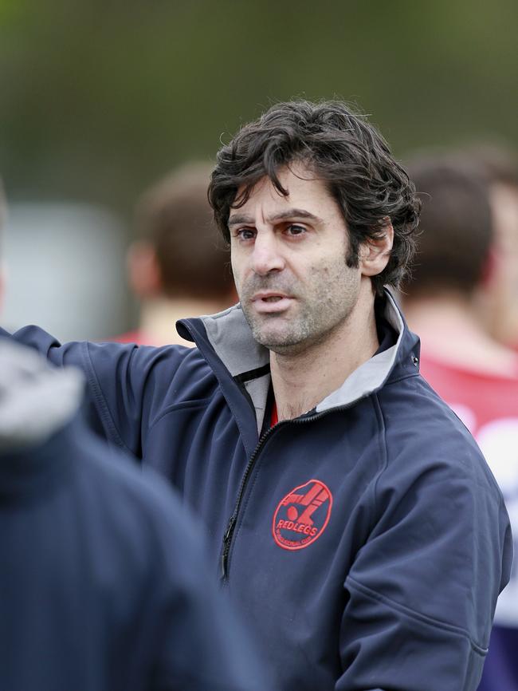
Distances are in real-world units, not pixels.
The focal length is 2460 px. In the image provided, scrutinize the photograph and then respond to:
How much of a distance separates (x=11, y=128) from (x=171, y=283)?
24.3 meters

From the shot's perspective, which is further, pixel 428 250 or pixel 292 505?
pixel 428 250

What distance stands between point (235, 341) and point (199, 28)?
26.5 m

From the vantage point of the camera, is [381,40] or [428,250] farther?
[381,40]

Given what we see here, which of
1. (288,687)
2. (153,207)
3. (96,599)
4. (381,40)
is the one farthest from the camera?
(381,40)

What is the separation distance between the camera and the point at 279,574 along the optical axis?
623 centimetres

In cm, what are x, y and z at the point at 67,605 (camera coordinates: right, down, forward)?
(-26, 35, 329)

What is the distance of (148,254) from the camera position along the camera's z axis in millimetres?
10867

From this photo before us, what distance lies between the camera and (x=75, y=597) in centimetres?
329

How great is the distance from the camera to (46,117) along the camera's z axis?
113 feet

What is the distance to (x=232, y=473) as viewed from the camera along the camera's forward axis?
6.68 m

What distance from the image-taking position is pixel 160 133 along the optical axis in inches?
1385

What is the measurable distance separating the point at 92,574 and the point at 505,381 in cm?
557

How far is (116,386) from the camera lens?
24.5 feet

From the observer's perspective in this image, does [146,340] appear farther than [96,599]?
Yes

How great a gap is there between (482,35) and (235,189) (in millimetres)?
26415

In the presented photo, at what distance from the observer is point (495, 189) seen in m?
10.6

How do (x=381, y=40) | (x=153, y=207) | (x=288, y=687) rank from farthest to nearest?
(x=381, y=40)
(x=153, y=207)
(x=288, y=687)

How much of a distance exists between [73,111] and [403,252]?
27.3 m

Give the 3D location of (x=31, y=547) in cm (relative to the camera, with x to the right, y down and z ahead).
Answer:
(-30, 27, 325)

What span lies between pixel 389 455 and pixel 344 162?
3.55 ft

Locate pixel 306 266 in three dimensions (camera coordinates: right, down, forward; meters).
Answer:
(0.13, -0.22, 6.85)

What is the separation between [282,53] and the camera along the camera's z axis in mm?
33375
